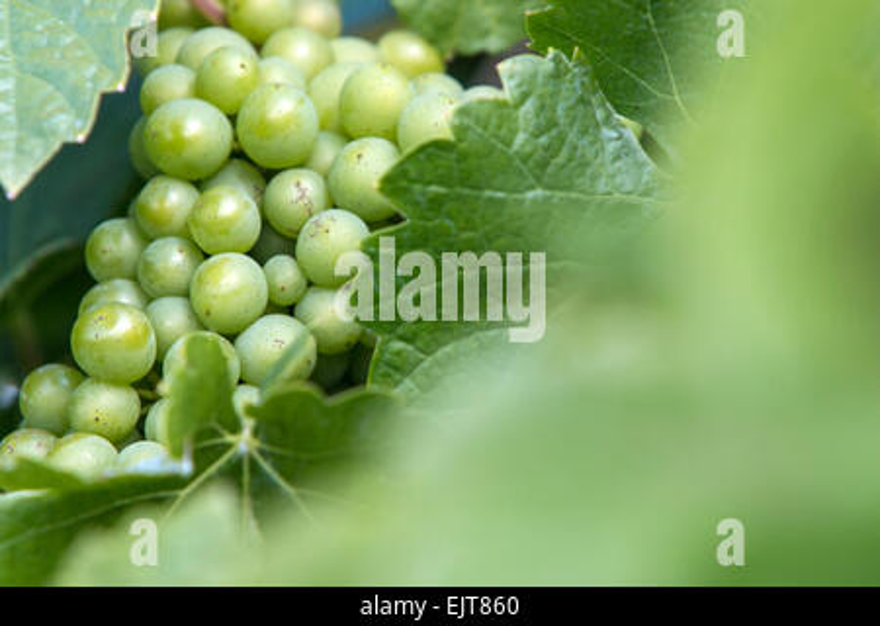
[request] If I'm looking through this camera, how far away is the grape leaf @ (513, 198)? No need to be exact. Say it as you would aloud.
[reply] Two hundred thirty-seven millimetres
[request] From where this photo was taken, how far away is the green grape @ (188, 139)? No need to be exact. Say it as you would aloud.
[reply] Two hundred fifty-eight millimetres
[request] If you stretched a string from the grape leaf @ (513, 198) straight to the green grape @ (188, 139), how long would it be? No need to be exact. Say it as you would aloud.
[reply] Fifty-eight millimetres
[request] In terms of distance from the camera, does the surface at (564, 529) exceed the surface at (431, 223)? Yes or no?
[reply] No
